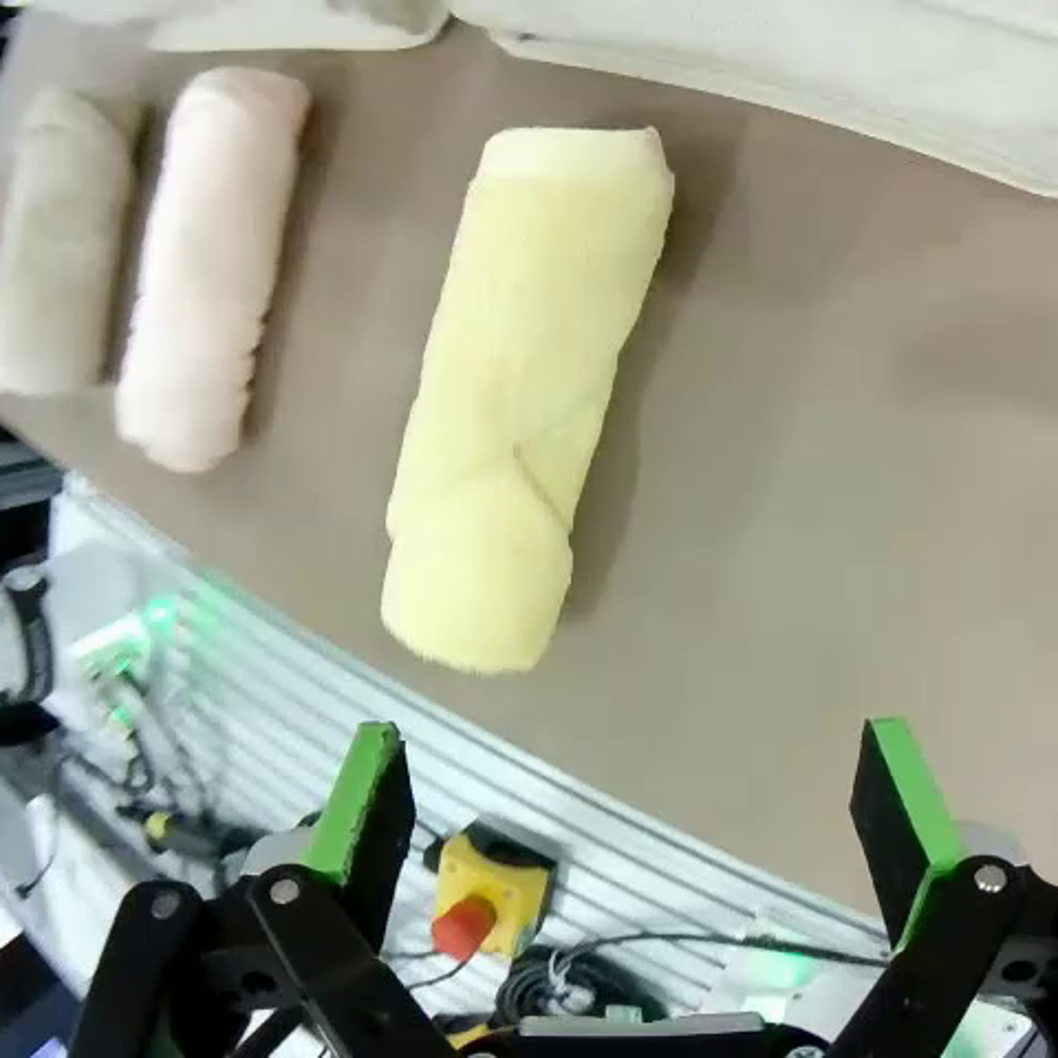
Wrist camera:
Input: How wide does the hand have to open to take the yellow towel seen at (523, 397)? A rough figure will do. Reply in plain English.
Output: The span of the yellow towel seen at (523, 397) from edge to edge is 73 mm.
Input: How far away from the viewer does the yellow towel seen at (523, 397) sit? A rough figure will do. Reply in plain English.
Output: The yellow towel seen at (523, 397) sits 286 mm from the camera.
